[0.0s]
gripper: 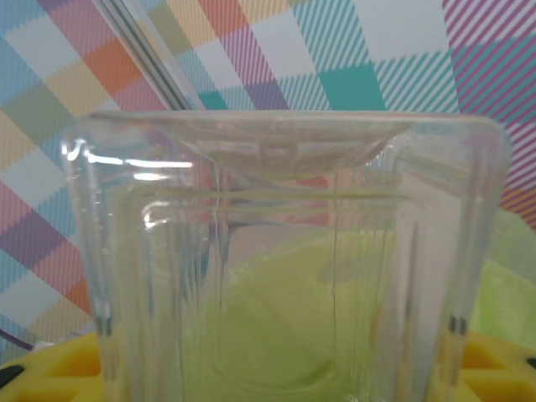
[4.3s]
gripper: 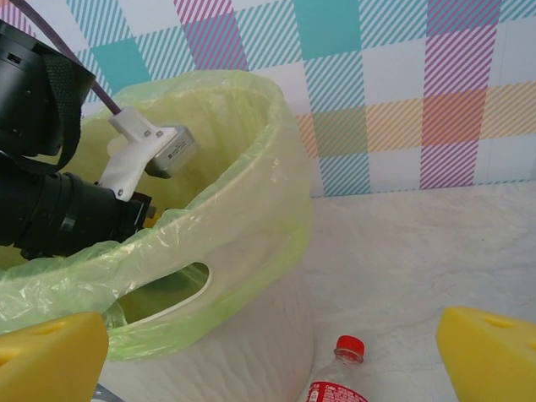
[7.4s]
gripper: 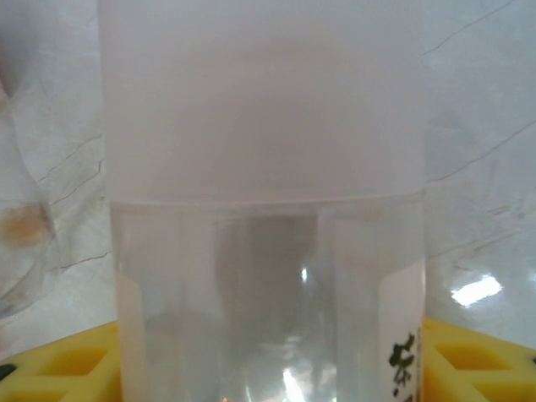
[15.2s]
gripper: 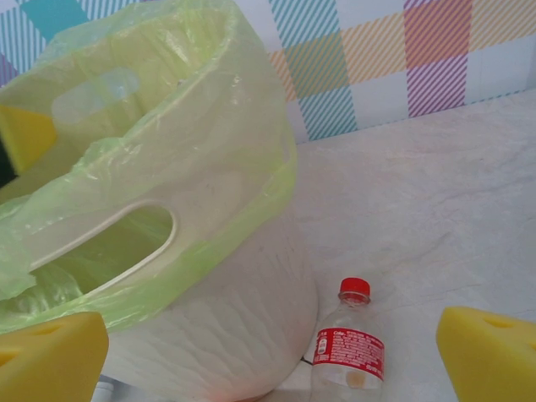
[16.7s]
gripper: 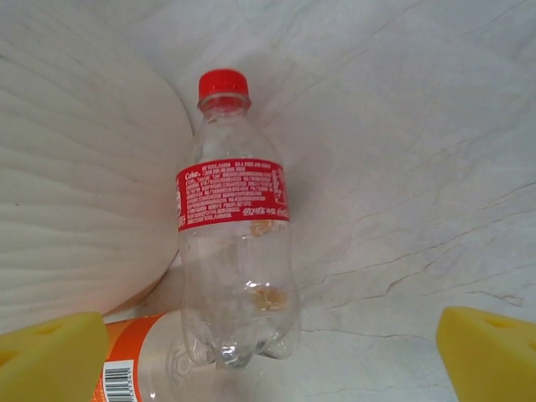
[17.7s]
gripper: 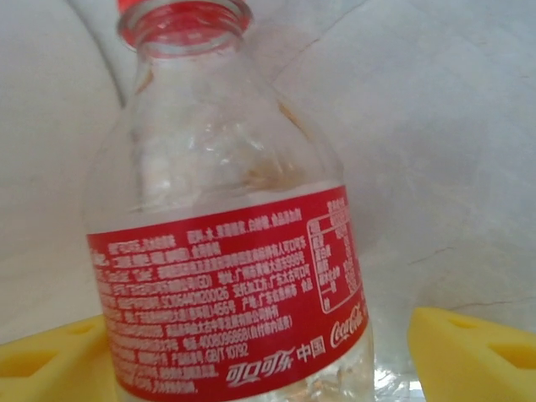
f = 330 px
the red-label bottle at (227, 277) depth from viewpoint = 2.4 inches
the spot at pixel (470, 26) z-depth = 3.3 inches
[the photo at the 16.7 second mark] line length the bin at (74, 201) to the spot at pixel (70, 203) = 0.1 inches
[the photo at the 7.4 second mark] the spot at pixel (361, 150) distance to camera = 3.5 inches
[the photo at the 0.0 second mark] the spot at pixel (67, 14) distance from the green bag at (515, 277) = 31.0 inches
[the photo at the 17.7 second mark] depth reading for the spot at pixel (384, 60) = 3.7 inches
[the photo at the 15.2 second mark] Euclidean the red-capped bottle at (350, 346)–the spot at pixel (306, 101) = 16.0 inches
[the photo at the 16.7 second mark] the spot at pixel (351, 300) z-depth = 7.2 inches
